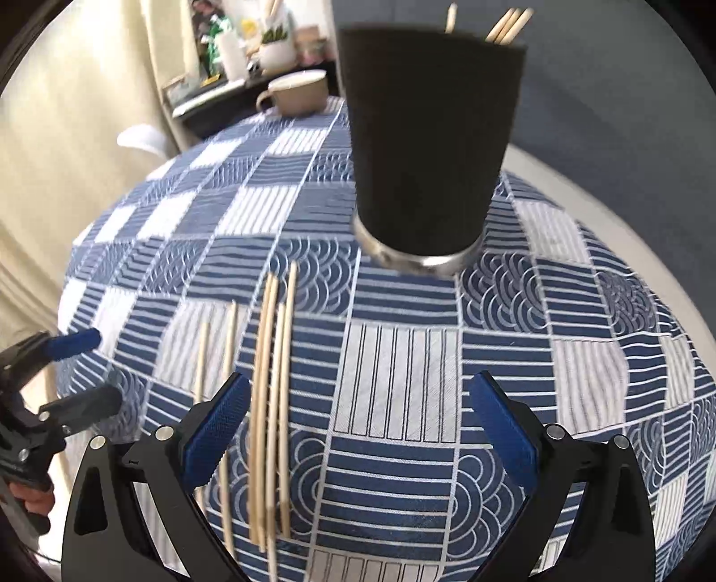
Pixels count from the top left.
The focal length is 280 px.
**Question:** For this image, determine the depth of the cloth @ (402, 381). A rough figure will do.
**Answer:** About 16 cm.

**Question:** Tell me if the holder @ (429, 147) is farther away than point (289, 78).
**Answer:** No.

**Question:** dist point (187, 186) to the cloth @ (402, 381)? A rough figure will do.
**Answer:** About 37 cm.

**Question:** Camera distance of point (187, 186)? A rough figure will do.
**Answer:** About 31 cm.

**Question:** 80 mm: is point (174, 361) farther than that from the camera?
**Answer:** Yes.

